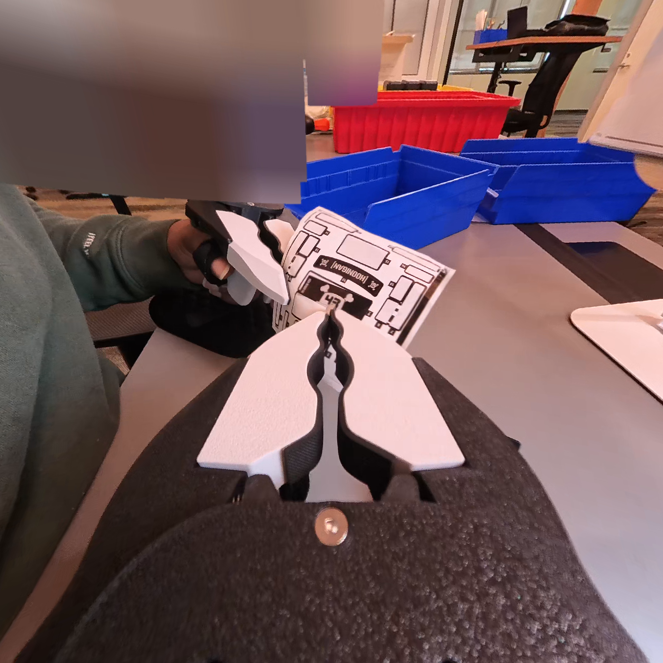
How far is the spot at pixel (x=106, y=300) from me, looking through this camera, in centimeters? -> 33.1
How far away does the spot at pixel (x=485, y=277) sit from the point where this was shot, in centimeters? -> 39.7
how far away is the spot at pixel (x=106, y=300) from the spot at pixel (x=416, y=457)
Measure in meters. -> 0.397
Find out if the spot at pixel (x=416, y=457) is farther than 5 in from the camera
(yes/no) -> no
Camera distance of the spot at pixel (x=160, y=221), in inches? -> 11.5
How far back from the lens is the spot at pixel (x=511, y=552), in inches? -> 1.8
